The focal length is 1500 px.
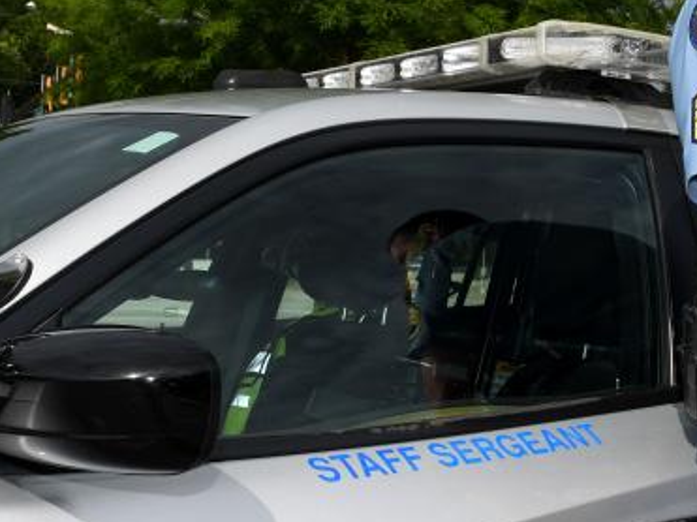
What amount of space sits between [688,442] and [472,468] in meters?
0.42

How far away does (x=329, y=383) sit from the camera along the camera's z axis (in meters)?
2.08

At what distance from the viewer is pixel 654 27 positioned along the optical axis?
11.8 m

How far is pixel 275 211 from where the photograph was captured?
212 cm

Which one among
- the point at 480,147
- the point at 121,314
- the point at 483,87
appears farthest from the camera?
the point at 483,87

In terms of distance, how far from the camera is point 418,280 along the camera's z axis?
7.48 feet

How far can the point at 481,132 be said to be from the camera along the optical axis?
7.68 ft

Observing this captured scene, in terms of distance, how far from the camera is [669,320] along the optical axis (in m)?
2.36

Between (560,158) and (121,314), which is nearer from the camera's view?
(121,314)

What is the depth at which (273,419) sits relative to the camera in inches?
78.1

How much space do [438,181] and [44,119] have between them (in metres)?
0.73

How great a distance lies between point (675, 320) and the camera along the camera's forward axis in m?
2.36

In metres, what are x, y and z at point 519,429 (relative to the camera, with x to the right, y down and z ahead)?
(0.25, 0.24, 2.14)

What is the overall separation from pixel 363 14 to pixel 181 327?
964 centimetres

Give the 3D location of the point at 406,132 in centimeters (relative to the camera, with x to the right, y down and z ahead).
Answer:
(9, -19, 225)

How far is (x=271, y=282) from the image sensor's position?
6.92 ft

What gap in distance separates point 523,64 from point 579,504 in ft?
2.91

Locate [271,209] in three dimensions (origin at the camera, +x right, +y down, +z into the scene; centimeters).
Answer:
(-11, -7, 211)

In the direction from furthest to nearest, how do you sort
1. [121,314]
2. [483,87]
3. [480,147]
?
[483,87] > [480,147] > [121,314]

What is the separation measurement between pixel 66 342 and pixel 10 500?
0.21m

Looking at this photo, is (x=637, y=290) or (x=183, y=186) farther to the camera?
(x=637, y=290)

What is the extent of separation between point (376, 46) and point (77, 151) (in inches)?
386

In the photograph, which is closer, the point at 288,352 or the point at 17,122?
the point at 288,352
